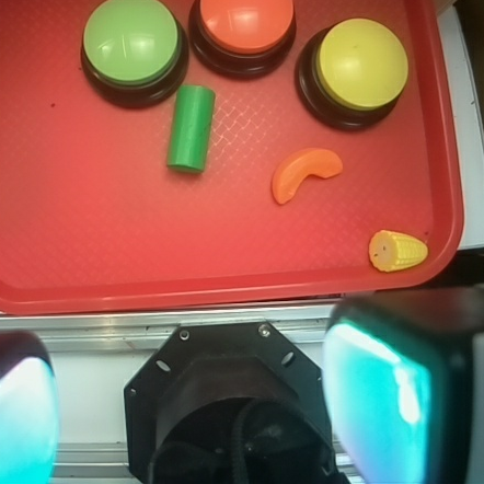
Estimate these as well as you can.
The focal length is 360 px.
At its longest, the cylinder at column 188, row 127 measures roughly 6.5 cm.
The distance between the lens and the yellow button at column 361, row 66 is 26.6 cm.
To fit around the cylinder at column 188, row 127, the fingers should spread 3.0 cm.
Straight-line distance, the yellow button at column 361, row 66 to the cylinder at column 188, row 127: 13.9 cm.
